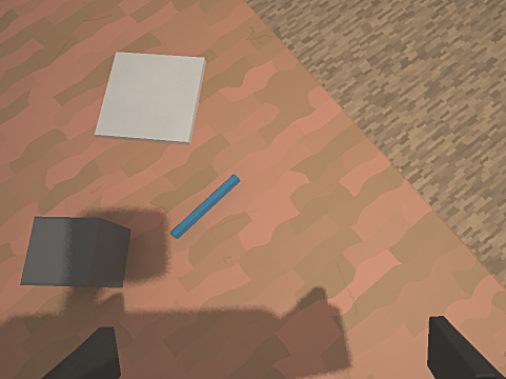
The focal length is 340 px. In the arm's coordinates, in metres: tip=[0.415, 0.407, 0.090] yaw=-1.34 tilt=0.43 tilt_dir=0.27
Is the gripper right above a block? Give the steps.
Block: pixel (76, 253)
Where the gripper would land: (287, 323)
Error right in the picture ~ -0.105 m
Error up in the picture ~ 0.040 m
Picture right, in the arm's axes = (cos(yaw), sin(yaw)) = (cos(-1.34), sin(-1.34)) = (0.229, -0.973)
Picture up, in the arm's axes = (-sin(yaw), cos(yaw)) = (0.973, 0.229)
Move = error right * picture right + error up * picture up = -0.105 * (0.229, -0.973) + 0.040 * (0.973, 0.229) = (0.015, 0.111) m
New position = tip + move = (0.415, 0.407) + (0.015, 0.111) = (0.430, 0.518) m
Length of the move = sqrt(0.015**2 + 0.111**2) = 0.112 m
Lined up (within 0.02 m)? 0.112 >= 0.02, so no
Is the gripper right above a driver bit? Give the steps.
Driver bit: pixel (205, 206)
Where the gripper would land: (287, 323)
Error right in the picture ~ -0.047 m
Error up in the picture ~ 0.070 m
Picture right, in the arm's axes = (cos(yaw), sin(yaw)) = (cos(-1.34), sin(-1.34)) = (0.229, -0.973)
Picture up, in the arm's axes = (-sin(yaw), cos(yaw)) = (0.973, 0.229)
Move = error right * picture right + error up * picture up = -0.047 * (0.229, -0.973) + 0.070 * (0.973, 0.229) = (0.057, 0.062) m
New position = tip + move = (0.415, 0.407) + (0.057, 0.062) = (0.472, 0.469) m
Length of the move = sqrt(0.057**2 + 0.062**2) = 0.084 m
Lined up (within 0.02 m)? 0.084 >= 0.02, so no
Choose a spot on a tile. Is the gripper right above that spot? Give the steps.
Tile: pixel (152, 98)
Where the gripper would land: (287, 323)
Error right in the picture ~ -0.087 m
Error up in the picture ~ 0.147 m
Picture right, in the arm's axes = (cos(yaw), sin(yaw)) = (cos(-1.34), sin(-1.34)) = (0.229, -0.973)
Picture up, in the arm's axes = (-sin(yaw), cos(yaw)) = (0.973, 0.229)
Move = error right * picture right + error up * picture up = -0.087 * (0.229, -0.973) + 0.147 * (0.973, 0.229) = (0.123, 0.118) m
New position = tip + move = (0.415, 0.407) + (0.123, 0.118) = (0.538, 0.525) m
Length of the move = sqrt(0.123**2 + 0.118**2) = 0.170 m
Lined up (within 0.02 m)? 0.170 >= 0.02, so no
